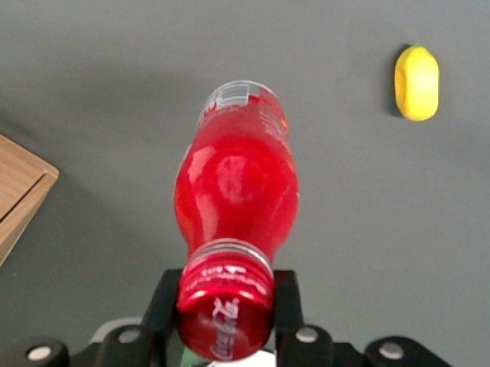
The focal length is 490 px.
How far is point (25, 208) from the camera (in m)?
0.54
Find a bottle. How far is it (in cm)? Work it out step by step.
Position in the image: (237, 187)
Endpoints: (177, 220), (294, 220)
Apparent span = 294 - 177 = 117 px
Physical span ≈ 4.3 cm
Distance from the camera = focal length * physical span / apparent span = 490 * 4.3 / 117 = 18.0 cm
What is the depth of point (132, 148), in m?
0.61
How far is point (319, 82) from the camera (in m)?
0.58
